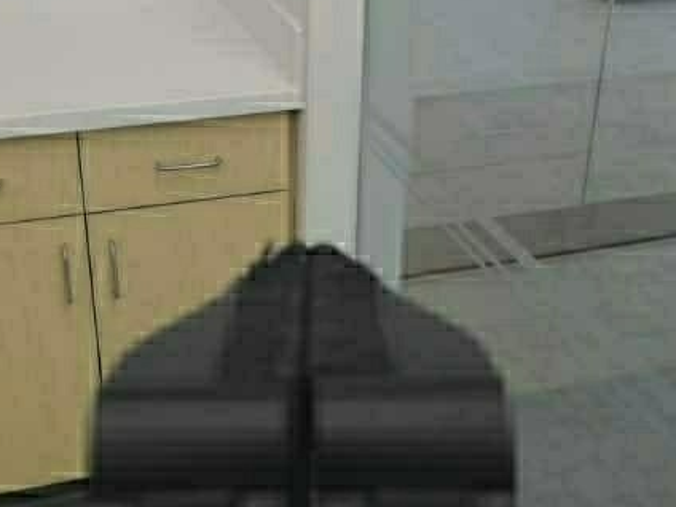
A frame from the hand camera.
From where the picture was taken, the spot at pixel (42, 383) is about 1.68 m away.
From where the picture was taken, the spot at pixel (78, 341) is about 1.67 m away.
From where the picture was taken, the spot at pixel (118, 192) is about 1.57 m away.
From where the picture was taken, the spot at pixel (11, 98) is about 1.51 m away.
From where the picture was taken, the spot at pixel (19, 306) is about 1.61 m away.
